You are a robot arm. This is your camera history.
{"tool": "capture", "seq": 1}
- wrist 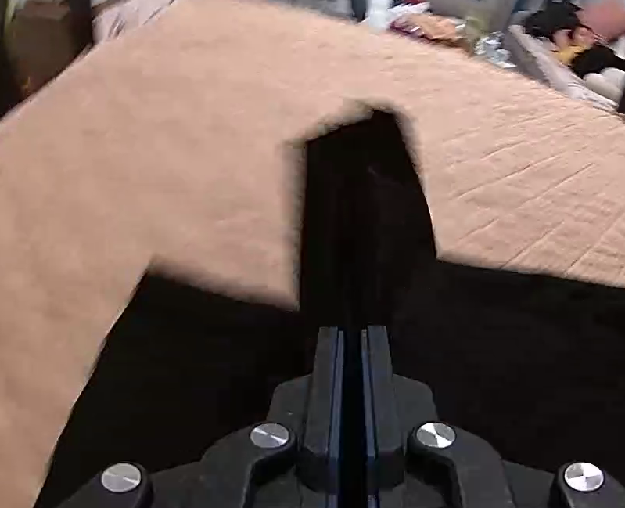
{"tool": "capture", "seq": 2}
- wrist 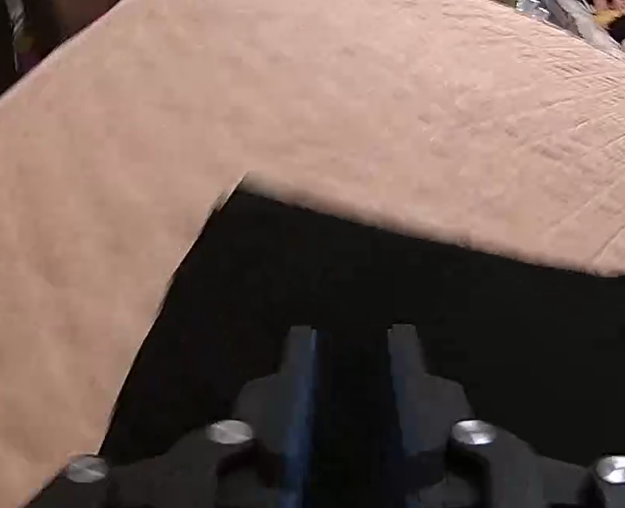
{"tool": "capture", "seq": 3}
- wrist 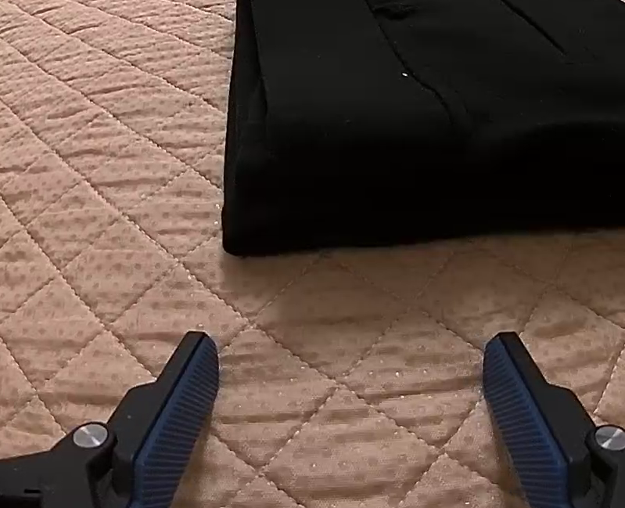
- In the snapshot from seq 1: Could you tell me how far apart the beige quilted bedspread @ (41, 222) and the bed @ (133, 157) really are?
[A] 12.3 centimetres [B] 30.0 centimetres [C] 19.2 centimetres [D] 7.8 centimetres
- D
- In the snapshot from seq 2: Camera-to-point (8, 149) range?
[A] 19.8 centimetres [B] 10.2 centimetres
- A
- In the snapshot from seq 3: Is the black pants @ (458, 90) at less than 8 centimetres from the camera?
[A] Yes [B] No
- B
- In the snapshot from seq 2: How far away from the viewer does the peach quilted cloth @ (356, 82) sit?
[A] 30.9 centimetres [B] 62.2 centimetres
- A
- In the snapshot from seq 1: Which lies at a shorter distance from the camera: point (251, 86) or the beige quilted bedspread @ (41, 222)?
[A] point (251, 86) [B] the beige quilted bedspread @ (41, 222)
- B
